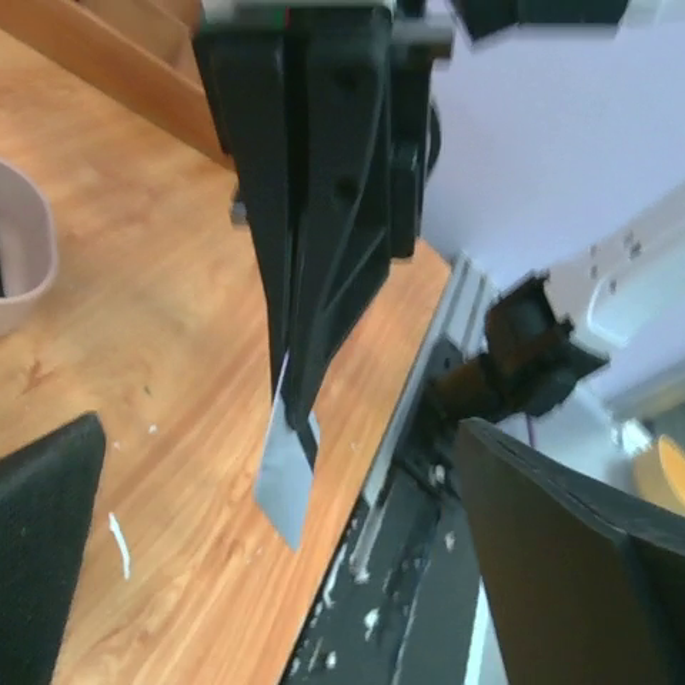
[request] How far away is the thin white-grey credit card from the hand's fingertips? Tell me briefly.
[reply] The thin white-grey credit card is 0.075 m away.
